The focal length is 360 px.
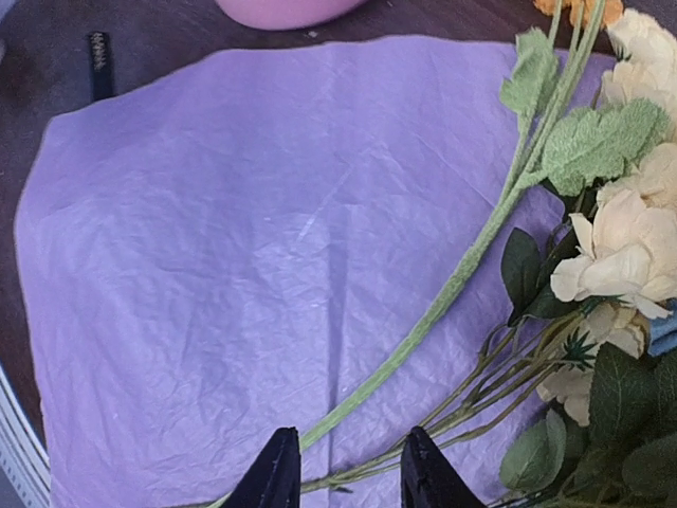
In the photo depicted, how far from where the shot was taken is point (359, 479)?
168mm

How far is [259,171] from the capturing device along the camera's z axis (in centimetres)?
19.1

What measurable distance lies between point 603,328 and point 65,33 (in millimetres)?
507

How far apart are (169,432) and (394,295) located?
0.529 ft

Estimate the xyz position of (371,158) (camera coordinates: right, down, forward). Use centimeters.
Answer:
(1.4, -4.8, 18.1)

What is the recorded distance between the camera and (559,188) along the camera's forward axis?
147 mm

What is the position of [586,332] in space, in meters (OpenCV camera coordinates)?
(0.100, 0.034, 0.123)

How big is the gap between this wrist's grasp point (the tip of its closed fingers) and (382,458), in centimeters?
9.4

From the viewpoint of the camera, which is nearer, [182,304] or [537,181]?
[537,181]

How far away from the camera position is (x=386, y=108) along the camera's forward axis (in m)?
0.182

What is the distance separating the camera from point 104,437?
196mm

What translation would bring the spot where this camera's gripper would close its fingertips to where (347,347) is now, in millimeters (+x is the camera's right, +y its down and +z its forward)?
(0, -7, 84)

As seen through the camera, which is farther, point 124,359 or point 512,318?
point 124,359

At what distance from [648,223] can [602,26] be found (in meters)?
0.144

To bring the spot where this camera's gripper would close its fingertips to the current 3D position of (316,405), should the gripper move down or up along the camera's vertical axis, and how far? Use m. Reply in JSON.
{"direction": "down", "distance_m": 0.026}

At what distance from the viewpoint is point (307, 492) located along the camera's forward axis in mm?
172

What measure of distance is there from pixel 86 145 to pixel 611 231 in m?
0.319

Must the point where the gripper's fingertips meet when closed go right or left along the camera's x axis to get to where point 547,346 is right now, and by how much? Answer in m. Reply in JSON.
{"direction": "right", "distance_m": 0.089}

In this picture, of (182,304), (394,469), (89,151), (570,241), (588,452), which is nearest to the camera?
(588,452)

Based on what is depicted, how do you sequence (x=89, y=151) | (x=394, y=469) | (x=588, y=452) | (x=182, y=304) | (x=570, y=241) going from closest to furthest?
(x=588, y=452)
(x=570, y=241)
(x=394, y=469)
(x=182, y=304)
(x=89, y=151)

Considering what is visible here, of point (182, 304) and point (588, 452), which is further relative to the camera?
point (182, 304)

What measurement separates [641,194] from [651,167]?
0.63 inches

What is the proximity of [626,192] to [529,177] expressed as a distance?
4.8cm

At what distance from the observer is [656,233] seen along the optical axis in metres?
0.095

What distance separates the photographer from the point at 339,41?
19.3 centimetres

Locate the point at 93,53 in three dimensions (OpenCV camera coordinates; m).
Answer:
(-0.229, -0.181, 0.237)

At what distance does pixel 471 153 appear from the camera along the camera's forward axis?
0.173 metres
